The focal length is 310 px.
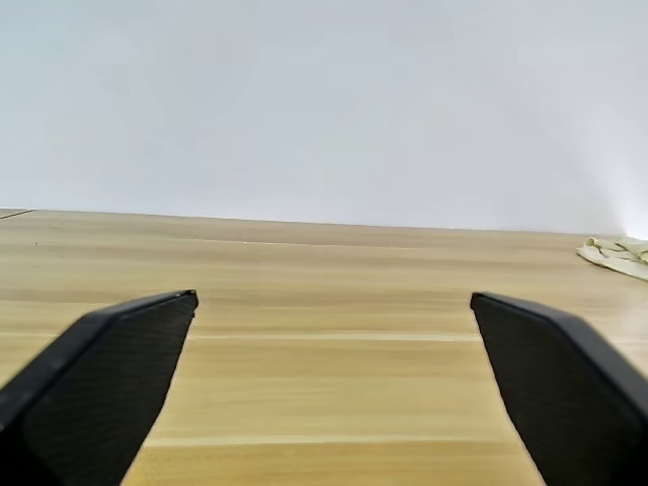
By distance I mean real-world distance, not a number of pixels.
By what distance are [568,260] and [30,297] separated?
0.74 meters

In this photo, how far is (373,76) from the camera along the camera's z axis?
1.680ft

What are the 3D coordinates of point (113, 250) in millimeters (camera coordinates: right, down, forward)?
(-298, -17, 428)

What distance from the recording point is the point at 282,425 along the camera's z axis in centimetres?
19.5

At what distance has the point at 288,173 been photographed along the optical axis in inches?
22.22

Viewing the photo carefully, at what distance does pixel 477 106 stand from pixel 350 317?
469mm

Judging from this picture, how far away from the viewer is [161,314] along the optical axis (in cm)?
8.0

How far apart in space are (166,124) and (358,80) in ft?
1.08

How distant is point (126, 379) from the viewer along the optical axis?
0.215ft

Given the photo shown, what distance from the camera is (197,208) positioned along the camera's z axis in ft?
1.89

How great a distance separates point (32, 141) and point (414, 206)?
26.84 inches

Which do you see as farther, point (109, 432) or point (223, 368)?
point (223, 368)

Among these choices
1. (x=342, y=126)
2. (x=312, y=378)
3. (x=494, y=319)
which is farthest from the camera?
(x=342, y=126)

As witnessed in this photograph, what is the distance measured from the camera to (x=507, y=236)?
616 millimetres

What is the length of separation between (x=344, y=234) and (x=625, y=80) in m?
0.57

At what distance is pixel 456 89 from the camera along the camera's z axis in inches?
20.87

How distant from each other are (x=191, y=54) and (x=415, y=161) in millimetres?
413

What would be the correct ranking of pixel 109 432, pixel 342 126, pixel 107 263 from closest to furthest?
pixel 109 432
pixel 107 263
pixel 342 126

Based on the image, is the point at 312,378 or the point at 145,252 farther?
the point at 145,252

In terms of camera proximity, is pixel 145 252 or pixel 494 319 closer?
pixel 494 319

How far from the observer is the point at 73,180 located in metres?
0.54

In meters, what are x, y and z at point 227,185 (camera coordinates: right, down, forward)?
(-0.185, -0.141, 0.563)

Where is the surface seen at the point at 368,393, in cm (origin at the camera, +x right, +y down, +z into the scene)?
(2.9, 9.6, 22.4)
